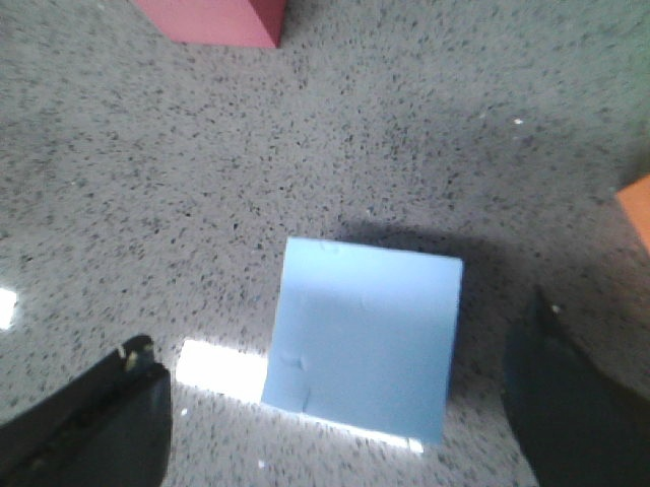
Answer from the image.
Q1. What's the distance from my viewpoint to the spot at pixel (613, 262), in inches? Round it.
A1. 8 inches.

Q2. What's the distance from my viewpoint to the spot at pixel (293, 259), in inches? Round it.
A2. 7 inches.

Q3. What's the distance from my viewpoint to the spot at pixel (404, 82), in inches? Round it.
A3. 10 inches.

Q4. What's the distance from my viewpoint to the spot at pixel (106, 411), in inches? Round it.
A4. 3 inches.

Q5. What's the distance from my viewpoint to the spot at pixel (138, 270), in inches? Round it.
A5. 10 inches.

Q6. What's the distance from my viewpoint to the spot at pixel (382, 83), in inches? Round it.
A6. 10 inches.

